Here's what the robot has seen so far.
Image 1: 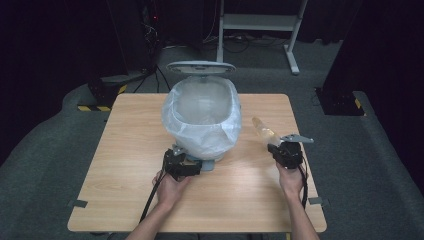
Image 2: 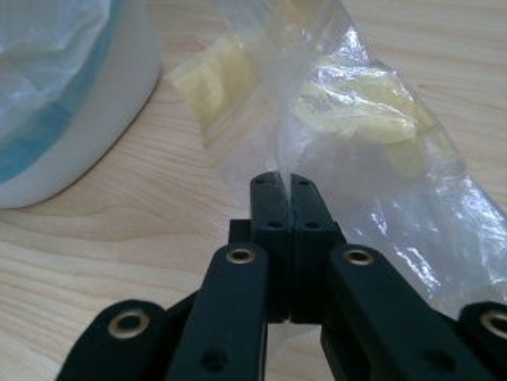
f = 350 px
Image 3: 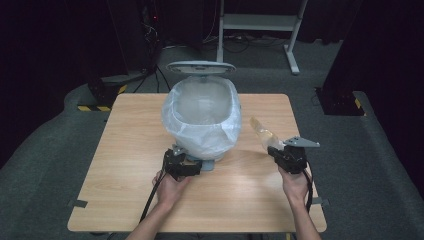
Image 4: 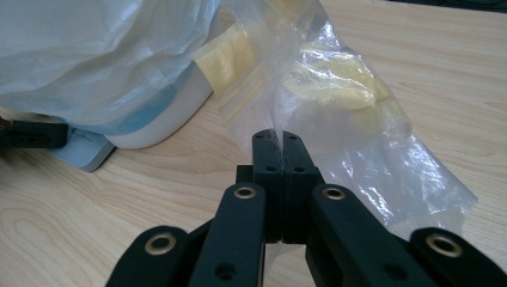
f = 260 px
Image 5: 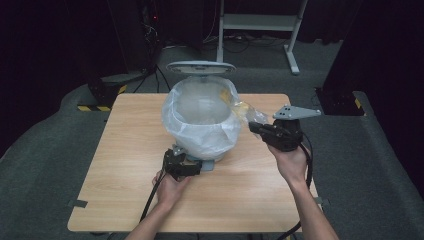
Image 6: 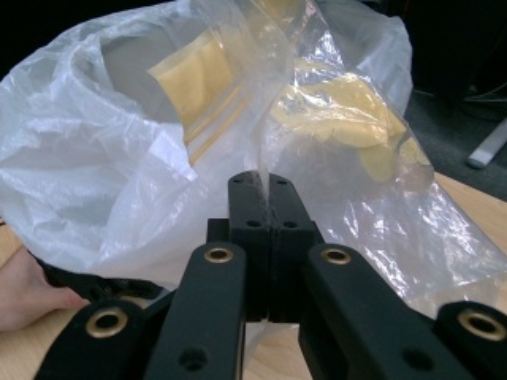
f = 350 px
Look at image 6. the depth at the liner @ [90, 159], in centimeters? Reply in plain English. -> That's 17.7cm.
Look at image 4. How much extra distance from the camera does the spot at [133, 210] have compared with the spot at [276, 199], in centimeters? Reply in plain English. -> 13.5cm, approximately.
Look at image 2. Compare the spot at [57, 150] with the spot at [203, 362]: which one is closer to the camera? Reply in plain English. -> Going with the spot at [203, 362].
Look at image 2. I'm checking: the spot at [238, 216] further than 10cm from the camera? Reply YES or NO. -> YES.
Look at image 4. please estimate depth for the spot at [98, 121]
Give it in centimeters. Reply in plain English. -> Close to 19.9cm.
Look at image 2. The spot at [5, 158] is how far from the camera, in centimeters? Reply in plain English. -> Roughly 17.5cm.
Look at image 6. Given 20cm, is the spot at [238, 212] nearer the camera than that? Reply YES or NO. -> YES.
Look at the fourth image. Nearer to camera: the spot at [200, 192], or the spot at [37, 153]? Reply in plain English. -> The spot at [200, 192] is closest.
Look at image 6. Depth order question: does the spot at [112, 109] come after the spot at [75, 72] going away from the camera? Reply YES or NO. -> NO.
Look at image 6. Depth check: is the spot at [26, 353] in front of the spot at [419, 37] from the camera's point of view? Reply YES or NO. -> YES.
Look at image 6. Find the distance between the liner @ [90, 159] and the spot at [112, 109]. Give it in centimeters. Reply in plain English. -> Roughly 2.8cm.
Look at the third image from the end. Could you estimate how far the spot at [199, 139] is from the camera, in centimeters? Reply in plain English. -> 25.6cm.
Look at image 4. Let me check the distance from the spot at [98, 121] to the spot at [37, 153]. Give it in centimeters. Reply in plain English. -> Best guess: 12.8cm.
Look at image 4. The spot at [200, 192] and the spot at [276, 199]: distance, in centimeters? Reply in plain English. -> 15.0cm
